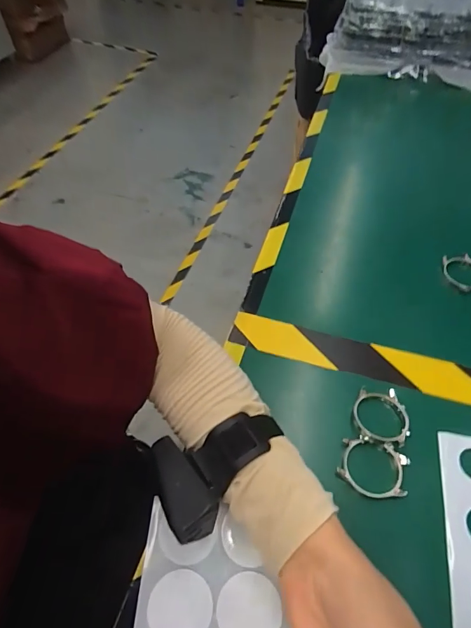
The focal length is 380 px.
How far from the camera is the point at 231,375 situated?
30.5cm

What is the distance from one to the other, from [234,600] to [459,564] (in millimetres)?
163

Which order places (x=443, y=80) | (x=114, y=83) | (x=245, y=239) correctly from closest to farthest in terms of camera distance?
1. (x=443, y=80)
2. (x=245, y=239)
3. (x=114, y=83)

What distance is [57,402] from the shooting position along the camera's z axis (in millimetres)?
252

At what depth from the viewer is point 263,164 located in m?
1.657

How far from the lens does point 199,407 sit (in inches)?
11.26

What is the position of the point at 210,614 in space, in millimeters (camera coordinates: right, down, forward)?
(-17, 201, 255)

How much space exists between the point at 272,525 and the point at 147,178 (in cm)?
166.7

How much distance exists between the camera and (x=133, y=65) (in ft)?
7.761

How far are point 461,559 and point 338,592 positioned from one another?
0.126 metres

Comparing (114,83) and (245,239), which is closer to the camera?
(245,239)

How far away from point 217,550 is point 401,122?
2.655 feet

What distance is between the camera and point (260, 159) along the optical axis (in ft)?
5.648

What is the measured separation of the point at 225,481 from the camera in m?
0.266

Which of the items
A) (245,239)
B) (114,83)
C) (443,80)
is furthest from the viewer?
(114,83)

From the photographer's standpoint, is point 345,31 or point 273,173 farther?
point 273,173

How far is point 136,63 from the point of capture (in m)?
2.382

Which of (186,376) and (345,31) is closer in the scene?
(186,376)

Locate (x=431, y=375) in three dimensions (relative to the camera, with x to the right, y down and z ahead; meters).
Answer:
(0.184, 0.058, 0.358)

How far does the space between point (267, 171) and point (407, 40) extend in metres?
0.954

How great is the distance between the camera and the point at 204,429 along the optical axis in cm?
28.1

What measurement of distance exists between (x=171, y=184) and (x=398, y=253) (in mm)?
1186

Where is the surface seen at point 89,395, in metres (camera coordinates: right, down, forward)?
(-0.098, 0.054, 0.259)
